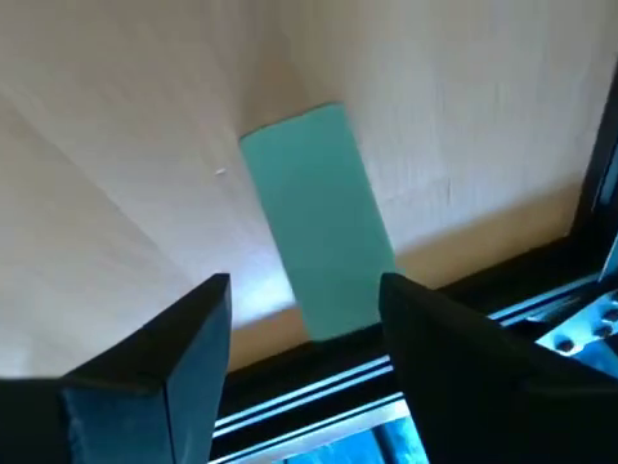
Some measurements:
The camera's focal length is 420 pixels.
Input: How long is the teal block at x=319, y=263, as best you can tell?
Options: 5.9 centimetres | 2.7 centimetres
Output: 5.9 centimetres
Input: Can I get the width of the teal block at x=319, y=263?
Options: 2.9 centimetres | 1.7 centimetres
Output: 2.9 centimetres
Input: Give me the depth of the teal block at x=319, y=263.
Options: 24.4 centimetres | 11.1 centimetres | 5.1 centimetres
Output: 11.1 centimetres
